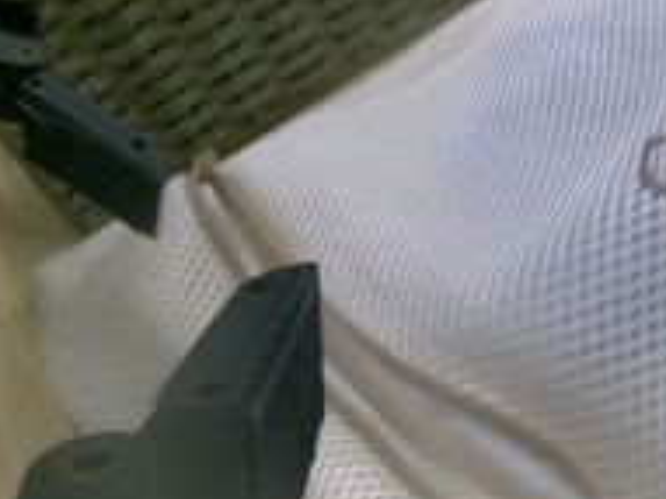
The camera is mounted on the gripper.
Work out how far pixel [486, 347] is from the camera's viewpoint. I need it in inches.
6.8 inches
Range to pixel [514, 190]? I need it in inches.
8.0 inches
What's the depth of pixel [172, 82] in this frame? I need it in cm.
32.0 centimetres
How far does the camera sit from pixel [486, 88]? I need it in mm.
250 millimetres
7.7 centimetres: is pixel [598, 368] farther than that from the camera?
yes
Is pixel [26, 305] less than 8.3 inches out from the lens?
no
